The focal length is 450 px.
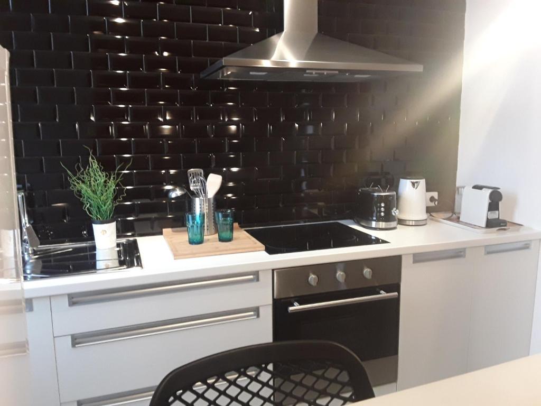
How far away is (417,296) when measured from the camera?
206 centimetres

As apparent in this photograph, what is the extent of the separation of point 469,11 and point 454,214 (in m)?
1.18

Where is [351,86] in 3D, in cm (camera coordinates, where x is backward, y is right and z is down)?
(-246, 44, -64)

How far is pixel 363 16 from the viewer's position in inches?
96.0

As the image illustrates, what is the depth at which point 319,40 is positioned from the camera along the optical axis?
6.69 ft

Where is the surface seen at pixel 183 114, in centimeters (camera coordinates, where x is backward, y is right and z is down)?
(-220, -43, -43)

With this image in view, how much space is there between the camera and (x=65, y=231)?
2098 mm

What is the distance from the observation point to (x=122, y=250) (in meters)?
1.96

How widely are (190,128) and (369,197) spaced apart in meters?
0.97

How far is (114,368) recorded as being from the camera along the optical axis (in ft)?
5.47

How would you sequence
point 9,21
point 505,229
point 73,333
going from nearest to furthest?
point 73,333 → point 9,21 → point 505,229

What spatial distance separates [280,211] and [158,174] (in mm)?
682

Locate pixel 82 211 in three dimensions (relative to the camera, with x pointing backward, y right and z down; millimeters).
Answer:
(-2113, -890, 41)

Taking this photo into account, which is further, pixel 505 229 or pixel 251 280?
pixel 505 229

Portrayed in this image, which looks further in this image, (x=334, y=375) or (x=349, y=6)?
(x=349, y=6)

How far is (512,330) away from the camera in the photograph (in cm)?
229

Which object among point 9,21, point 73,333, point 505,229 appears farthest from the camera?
point 505,229

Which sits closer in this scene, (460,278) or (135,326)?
(135,326)

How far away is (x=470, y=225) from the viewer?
2.33 meters

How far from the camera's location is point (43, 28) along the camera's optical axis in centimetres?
194

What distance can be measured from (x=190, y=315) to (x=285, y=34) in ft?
4.31

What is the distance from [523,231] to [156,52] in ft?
6.57

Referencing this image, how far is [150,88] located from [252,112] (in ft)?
1.70
